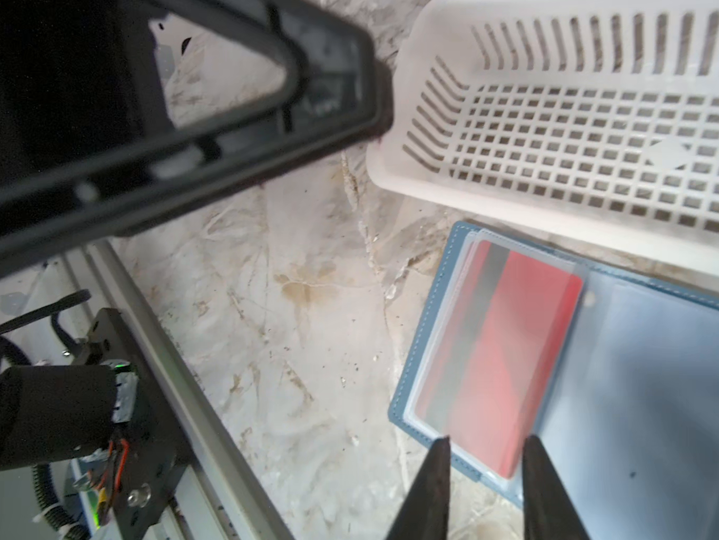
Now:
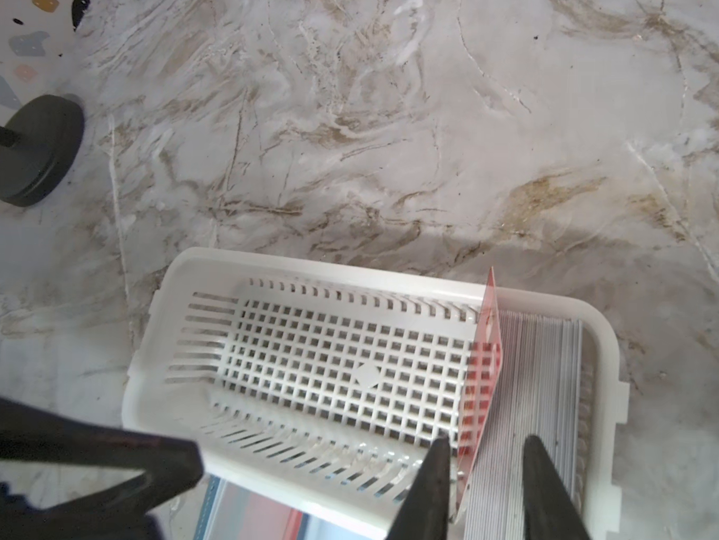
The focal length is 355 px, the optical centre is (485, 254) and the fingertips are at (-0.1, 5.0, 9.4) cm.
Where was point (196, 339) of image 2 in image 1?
[430, 116]
